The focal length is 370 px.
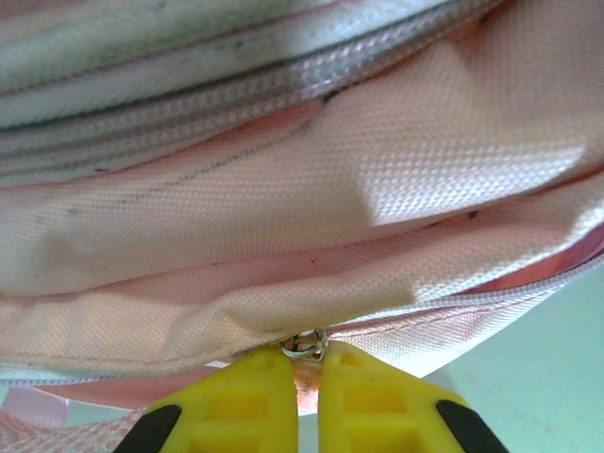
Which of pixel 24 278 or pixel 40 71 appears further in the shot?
pixel 24 278

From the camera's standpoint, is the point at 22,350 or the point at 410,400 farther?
the point at 22,350

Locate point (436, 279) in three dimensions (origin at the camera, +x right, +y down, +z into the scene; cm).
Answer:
(2.6, 1.0, 7.2)

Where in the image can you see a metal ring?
(308, 347)

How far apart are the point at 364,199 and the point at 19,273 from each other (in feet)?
0.266

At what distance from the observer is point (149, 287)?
0.297 ft

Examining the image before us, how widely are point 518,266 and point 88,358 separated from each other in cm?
9.5

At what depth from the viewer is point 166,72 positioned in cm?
6.3

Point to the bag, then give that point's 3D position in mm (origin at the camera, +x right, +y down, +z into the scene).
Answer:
[302,217], at (0, -2, 71)

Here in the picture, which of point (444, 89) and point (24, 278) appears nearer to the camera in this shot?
point (444, 89)

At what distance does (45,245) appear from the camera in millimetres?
80

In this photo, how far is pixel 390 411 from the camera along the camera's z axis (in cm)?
7.2

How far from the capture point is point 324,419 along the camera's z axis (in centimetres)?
6.2

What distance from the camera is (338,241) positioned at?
0.253 ft

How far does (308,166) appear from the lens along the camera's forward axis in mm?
67

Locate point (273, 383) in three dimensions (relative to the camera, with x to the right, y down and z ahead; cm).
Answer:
(-0.6, 3.0, 7.1)

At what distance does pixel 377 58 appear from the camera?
6.4 centimetres

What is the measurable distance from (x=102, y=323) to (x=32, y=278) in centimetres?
2.0

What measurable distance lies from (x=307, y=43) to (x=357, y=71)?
0.033 ft
